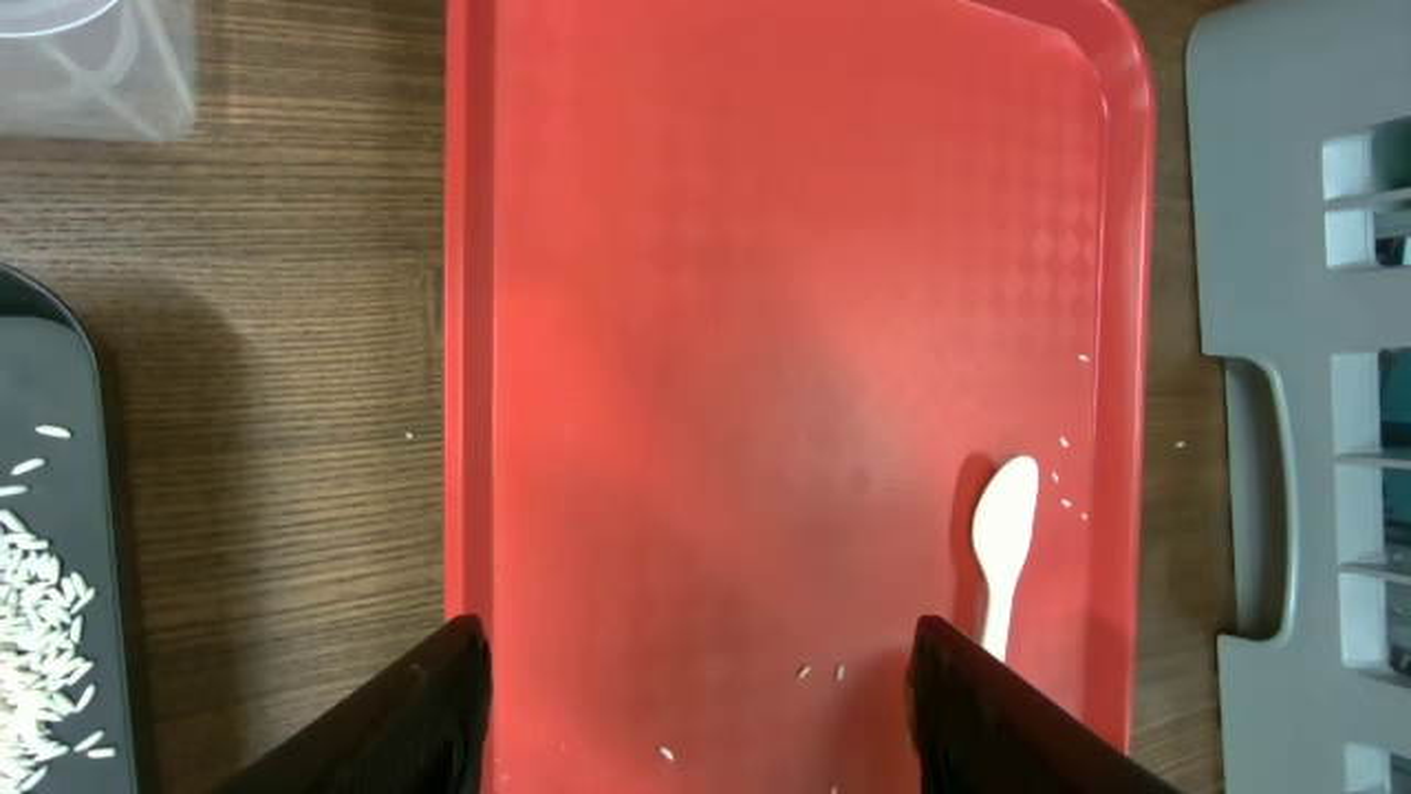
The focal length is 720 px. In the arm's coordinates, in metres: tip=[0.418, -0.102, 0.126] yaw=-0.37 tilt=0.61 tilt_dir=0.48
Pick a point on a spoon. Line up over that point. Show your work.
Spoon: pixel (1002, 532)
Spot straight below the gripper: (518, 503)
Gap right in the picture: about 0.193 m
Gap up in the picture: about -0.023 m
Picture right, in the arm's axes = (cos(yaw), sin(yaw)) = (cos(-0.37), sin(-0.37)) = (0.932, -0.362)
Picture up, in the arm's axes = (-sin(yaw), cos(yaw)) = (0.362, 0.932)
Move = gap right * picture right + gap up * picture up = 0.193 * (0.932, -0.362) + (-0.023) * (0.362, 0.932) = (0.172, -0.091) m
Target = tip + move = (0.418, -0.102) + (0.172, -0.091) = (0.590, -0.193) m
Distance to move = sqrt(0.172^2 + (-0.091)^2) = 0.195 m
Lined up before moving (within 0.02 m)? 0.195 >= 0.02, so no
